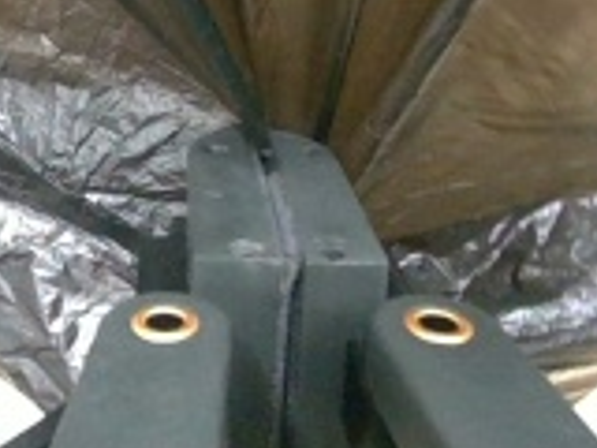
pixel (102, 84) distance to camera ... 12.9 cm
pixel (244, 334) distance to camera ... 8.4 cm
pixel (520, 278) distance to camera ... 14.1 cm
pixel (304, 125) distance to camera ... 13.4 cm
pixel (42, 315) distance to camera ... 13.1 cm
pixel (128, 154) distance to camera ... 12.9 cm
